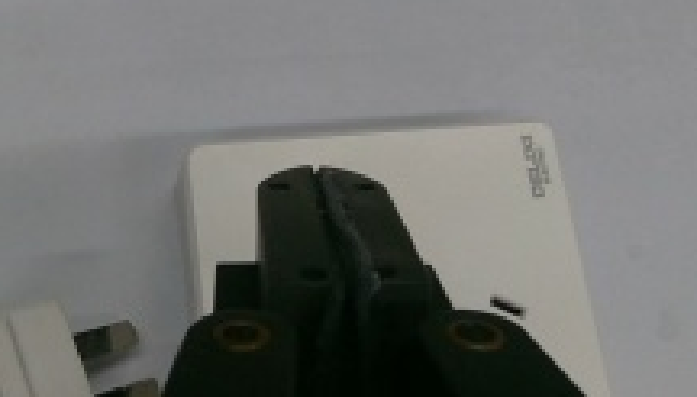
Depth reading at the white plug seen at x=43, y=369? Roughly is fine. That's 12cm.
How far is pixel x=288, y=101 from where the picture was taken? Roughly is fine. 18cm, roughly.
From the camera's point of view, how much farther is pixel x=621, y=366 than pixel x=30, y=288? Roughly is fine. 3cm farther.
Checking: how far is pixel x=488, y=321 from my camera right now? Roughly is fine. About 8cm.
